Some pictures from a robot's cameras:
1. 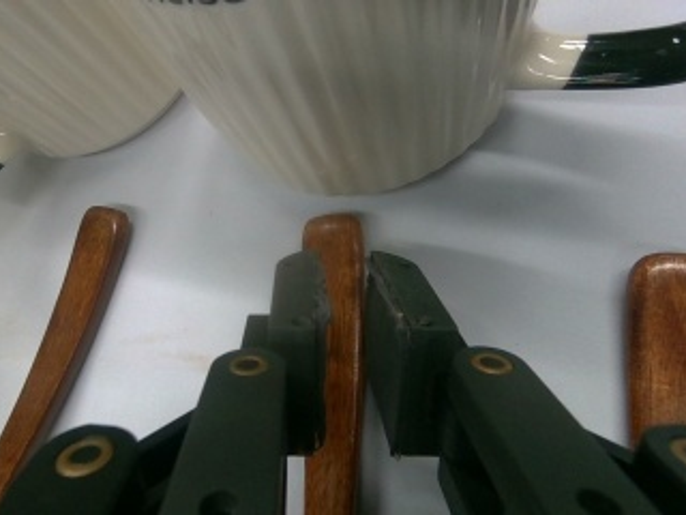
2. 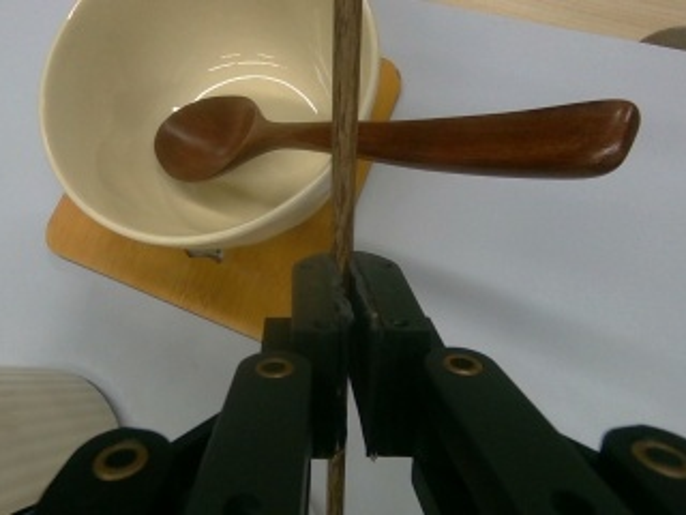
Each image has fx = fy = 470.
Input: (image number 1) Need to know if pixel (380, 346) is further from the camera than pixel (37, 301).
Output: no
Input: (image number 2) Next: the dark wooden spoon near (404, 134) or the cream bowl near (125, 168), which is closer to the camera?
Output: the dark wooden spoon
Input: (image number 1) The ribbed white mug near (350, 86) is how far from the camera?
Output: 7.8 centimeters
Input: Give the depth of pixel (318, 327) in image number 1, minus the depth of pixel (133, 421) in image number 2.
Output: -12.3 centimeters
